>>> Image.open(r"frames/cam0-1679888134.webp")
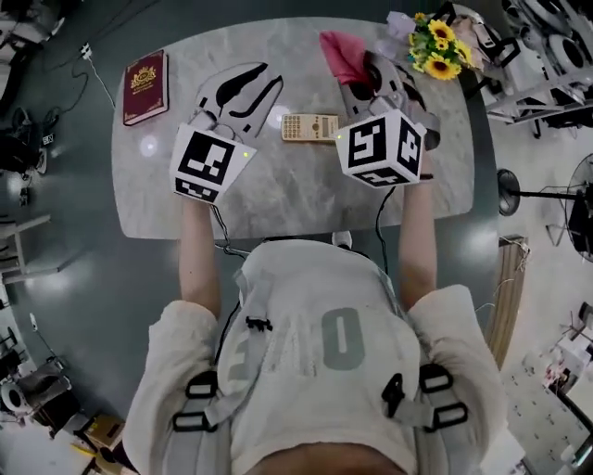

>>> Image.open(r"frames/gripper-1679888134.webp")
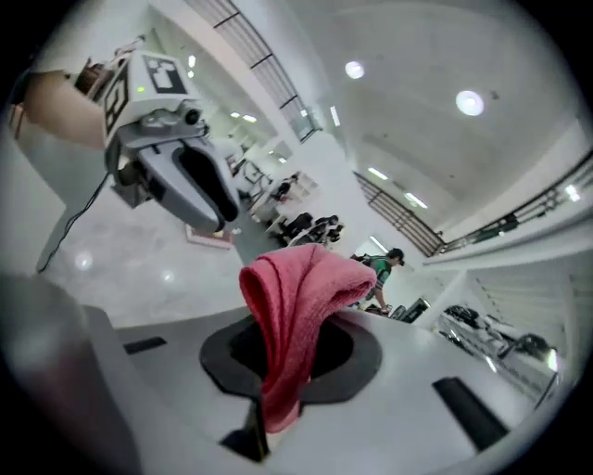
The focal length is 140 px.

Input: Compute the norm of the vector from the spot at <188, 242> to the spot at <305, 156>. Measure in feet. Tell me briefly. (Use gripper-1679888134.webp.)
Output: They're about 14.9 feet apart.
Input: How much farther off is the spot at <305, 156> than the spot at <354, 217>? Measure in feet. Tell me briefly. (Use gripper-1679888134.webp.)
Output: The gap is 2.2 feet.
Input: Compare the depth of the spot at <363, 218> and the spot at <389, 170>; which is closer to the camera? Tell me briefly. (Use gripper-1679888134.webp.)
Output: The spot at <363, 218>, it seems.
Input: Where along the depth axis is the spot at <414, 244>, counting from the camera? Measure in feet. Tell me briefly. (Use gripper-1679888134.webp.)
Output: 12.3 feet from the camera.
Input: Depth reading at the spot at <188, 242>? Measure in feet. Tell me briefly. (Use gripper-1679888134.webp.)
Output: About 1.6 feet from the camera.
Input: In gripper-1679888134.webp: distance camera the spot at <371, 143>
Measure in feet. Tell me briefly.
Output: 16.7 feet, roughly.
